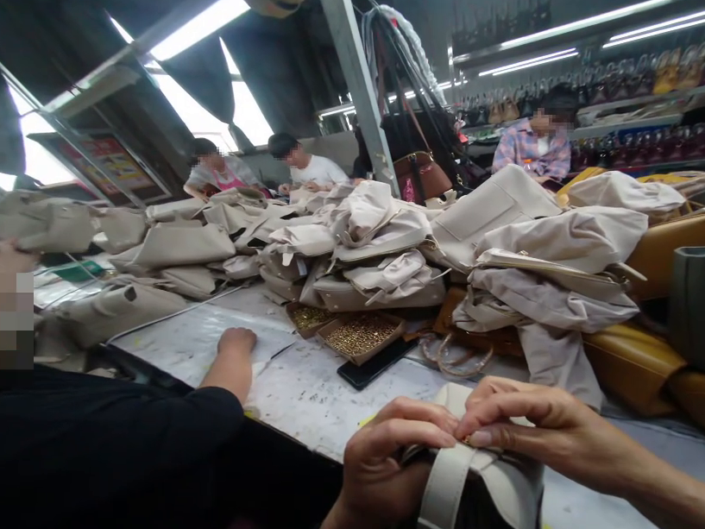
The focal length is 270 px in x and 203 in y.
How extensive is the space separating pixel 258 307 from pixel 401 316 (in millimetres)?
499

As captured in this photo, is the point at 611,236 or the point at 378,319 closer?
the point at 611,236

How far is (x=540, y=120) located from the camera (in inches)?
54.20

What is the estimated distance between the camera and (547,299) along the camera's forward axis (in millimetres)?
331

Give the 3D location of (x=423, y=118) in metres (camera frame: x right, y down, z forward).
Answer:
(0.217, -0.572, 0.818)

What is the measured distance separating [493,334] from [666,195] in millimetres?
424

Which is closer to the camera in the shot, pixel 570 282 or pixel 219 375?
pixel 570 282

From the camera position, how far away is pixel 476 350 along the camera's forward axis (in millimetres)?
467

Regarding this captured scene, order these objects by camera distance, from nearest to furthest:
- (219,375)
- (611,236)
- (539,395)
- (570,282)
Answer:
(539,395), (570,282), (611,236), (219,375)

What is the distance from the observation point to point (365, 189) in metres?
0.616

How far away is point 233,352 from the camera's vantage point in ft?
2.009

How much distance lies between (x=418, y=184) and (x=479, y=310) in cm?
65.9

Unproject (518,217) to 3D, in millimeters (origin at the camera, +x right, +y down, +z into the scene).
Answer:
(325, -122, 492)

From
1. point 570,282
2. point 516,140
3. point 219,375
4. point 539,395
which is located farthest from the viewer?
point 516,140

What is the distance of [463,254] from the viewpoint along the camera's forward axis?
0.505 metres

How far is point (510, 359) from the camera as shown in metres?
0.428

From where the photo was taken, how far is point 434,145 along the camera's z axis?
0.847m

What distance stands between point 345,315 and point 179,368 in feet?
1.413

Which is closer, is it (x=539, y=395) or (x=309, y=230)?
(x=539, y=395)

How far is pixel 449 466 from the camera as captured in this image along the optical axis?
0.160m

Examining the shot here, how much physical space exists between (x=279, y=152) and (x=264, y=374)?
179.8 centimetres

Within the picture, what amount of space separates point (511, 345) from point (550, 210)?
1.202ft

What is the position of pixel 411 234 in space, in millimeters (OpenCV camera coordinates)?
(117, -75, 514)
